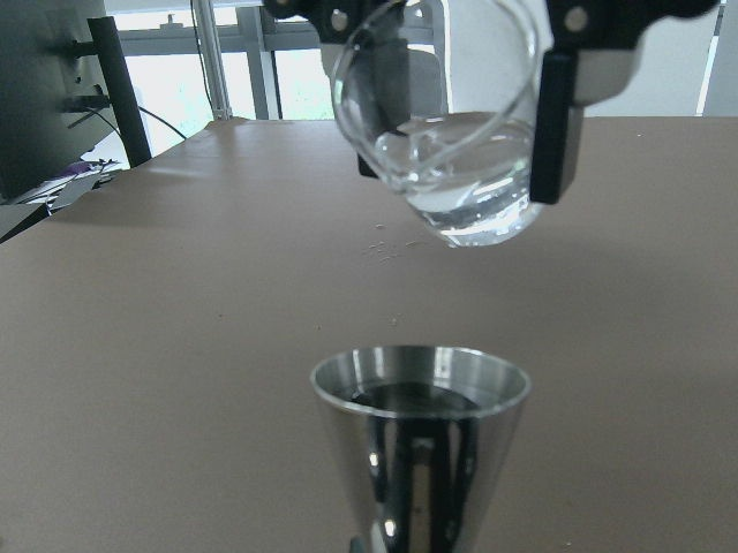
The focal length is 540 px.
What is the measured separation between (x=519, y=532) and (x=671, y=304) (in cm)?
28.4

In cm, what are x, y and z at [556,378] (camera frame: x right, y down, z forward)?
(13.6, 7.2, 39.0)

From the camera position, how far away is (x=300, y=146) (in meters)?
0.984

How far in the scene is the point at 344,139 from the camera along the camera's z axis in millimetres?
1010

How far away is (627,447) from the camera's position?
0.330 metres

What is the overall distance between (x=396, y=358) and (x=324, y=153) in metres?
0.843

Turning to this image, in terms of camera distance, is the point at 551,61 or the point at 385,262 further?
the point at 385,262

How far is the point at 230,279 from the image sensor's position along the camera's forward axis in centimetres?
54.8

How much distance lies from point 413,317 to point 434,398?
1.115 ft

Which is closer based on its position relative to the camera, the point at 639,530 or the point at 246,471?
the point at 639,530

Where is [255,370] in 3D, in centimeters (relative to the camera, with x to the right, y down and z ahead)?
(-8.8, 7.0, 41.5)

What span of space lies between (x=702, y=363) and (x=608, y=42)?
34.3 cm

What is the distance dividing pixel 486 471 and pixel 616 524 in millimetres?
222

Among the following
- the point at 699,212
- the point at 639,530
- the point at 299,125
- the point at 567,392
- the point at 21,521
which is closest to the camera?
the point at 639,530

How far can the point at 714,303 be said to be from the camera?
1.524 ft

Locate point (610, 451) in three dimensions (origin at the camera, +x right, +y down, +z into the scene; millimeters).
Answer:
(148, 105, 329)

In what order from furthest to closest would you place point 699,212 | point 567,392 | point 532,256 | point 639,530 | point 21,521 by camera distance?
1. point 699,212
2. point 532,256
3. point 567,392
4. point 21,521
5. point 639,530

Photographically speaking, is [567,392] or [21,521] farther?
[567,392]

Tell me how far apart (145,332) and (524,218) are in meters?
0.397

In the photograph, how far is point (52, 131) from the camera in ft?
2.641

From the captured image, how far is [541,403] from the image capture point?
368 millimetres

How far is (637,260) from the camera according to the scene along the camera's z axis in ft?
1.771

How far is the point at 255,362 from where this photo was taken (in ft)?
1.392
